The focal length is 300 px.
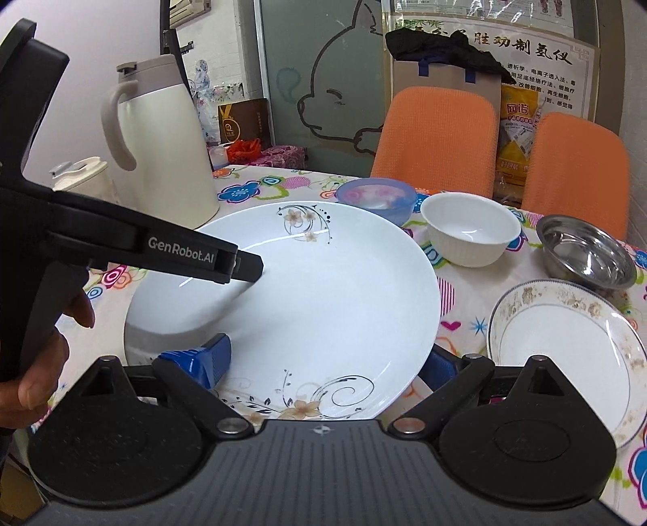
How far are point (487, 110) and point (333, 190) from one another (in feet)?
1.862

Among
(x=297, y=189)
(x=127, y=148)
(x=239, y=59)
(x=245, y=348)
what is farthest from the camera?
(x=239, y=59)

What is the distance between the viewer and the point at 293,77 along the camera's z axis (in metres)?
1.402

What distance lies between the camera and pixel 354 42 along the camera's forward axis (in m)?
1.149

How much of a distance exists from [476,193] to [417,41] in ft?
2.197

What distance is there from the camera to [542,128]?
62.7 centimetres

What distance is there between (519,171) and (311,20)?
1.216 meters

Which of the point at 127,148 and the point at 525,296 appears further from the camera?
the point at 127,148

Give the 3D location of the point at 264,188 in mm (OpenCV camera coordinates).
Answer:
(-104, -134, 510)

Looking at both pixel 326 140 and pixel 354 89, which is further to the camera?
pixel 326 140

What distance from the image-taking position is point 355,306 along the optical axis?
162 mm

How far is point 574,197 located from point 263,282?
0.892 meters

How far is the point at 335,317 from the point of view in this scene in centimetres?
16.1

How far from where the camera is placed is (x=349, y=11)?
3.458 feet

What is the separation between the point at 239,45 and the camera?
1.401 metres

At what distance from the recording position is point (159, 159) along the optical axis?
0.337m

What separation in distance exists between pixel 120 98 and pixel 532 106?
1316 millimetres

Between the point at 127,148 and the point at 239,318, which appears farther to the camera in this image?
the point at 127,148

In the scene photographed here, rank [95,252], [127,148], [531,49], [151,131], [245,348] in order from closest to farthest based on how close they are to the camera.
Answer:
[95,252]
[245,348]
[127,148]
[151,131]
[531,49]

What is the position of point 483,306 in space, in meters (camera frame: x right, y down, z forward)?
(0.150, 0.039, 0.255)

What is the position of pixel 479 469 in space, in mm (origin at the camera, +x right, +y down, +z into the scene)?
(27, 36, 39)

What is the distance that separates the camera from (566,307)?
0.220 m

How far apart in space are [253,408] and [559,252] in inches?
14.45
